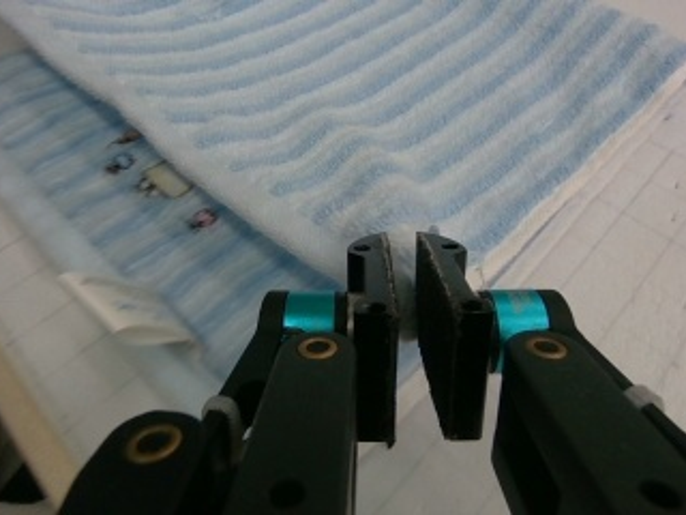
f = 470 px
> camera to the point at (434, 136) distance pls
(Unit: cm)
20.2 centimeters
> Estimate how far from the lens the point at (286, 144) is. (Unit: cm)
19.6 centimeters
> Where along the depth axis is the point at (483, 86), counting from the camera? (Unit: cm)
22.3 centimeters
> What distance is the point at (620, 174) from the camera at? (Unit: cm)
19.2 centimeters
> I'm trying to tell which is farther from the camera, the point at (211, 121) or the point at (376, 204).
the point at (211, 121)
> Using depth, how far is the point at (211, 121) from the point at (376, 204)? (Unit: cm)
8.7 centimeters
